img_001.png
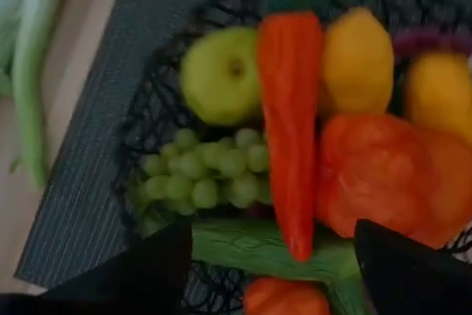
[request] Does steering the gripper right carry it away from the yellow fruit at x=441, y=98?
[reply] No
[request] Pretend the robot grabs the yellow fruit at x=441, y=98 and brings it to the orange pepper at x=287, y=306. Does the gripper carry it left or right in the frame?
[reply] Left
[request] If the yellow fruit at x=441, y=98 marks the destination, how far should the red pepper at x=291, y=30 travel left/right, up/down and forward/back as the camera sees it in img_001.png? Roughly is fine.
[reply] 11 centimetres to the right, 3 centimetres down and 3 centimetres forward
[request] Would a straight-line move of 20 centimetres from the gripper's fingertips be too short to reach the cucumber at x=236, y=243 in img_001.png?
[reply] No
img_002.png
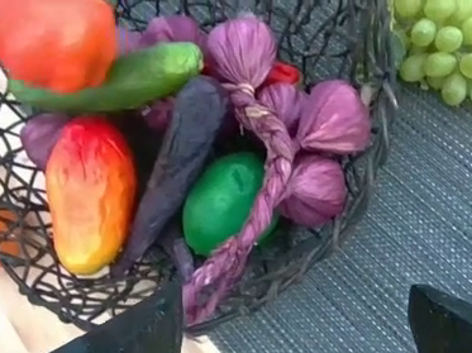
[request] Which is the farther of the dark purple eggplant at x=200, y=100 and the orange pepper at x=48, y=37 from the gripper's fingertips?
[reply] The orange pepper
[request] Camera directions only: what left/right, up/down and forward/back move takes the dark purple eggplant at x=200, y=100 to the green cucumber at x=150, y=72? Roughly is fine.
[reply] 4 centimetres to the left, 2 centimetres up and 2 centimetres forward
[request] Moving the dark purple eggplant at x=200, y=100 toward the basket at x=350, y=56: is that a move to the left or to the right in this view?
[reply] Right
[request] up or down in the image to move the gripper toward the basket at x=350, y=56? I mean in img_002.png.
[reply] Up
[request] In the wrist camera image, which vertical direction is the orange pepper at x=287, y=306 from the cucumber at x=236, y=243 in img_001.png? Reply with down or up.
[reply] Down
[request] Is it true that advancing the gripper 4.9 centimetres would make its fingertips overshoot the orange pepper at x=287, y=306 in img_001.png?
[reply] No
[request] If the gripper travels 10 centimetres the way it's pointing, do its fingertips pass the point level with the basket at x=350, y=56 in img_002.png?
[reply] No
